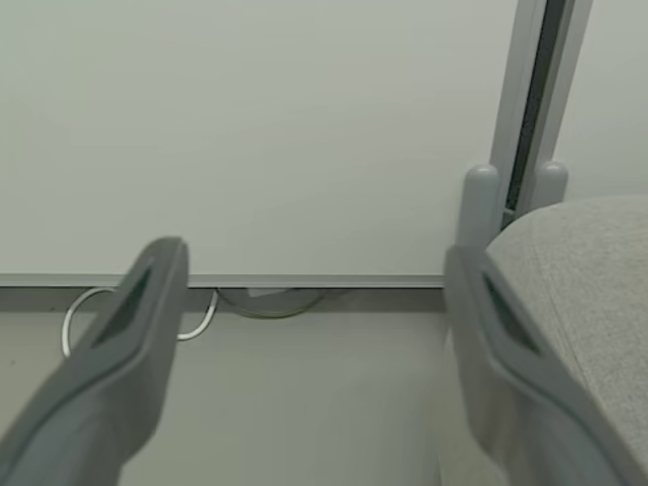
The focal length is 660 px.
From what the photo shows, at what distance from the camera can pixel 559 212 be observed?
47.8cm

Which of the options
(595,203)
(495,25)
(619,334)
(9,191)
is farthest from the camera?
(9,191)

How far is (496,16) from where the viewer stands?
0.640 m

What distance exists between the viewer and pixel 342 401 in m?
0.759

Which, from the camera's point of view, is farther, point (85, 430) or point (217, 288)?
point (217, 288)

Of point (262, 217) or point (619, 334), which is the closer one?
point (619, 334)

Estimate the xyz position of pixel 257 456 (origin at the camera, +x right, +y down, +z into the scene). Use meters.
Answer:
(-0.072, 0.226, 0.693)

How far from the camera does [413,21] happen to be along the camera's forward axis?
2.103 ft

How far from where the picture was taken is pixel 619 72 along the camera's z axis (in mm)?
678

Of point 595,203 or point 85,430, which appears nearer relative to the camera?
point 85,430

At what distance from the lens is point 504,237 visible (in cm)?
49.9

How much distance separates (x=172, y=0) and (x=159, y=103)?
10.9 cm

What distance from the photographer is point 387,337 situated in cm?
85.0

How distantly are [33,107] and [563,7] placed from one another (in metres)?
0.557

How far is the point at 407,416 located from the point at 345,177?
0.280 meters

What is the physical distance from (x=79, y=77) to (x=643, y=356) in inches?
22.85

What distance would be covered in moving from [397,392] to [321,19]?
1.407 ft

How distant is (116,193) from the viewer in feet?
2.445

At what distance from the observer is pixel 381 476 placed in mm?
677

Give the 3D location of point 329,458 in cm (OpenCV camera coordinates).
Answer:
(0.4, 22.8, 69.2)

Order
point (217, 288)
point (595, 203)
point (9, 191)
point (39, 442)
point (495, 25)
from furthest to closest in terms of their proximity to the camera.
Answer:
point (217, 288) > point (9, 191) > point (495, 25) > point (595, 203) > point (39, 442)

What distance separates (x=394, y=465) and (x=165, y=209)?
0.383 metres

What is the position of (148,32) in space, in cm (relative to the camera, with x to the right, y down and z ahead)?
(-17.6, -21.0, 64.1)
